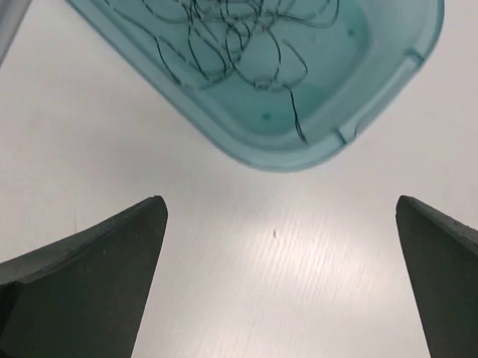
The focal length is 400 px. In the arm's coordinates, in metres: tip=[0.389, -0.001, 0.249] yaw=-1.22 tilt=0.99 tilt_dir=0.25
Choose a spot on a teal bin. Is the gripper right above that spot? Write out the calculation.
Teal bin: pixel (280, 26)
Spot straight below the gripper: (248, 199)
Offset right in the picture ≈ 0.030 m
Offset up in the picture ≈ 0.175 m
Picture right, in the arm's axes = (cos(yaw), sin(yaw)) = (cos(-1.22), sin(-1.22)) = (0.344, -0.939)
Picture up, in the arm's axes = (-sin(yaw), cos(yaw)) = (0.939, 0.344)
Move = offset right * picture right + offset up * picture up = 0.030 * (0.344, -0.939) + 0.175 * (0.939, 0.344) = (0.175, 0.032) m
Target = tip + move = (0.389, -0.001) + (0.175, 0.032) = (0.564, 0.031) m
Length of the move = sqrt(0.175^2 + 0.032^2) = 0.178 m
Lined up (within 0.02 m)? 0.178 >= 0.02, so no
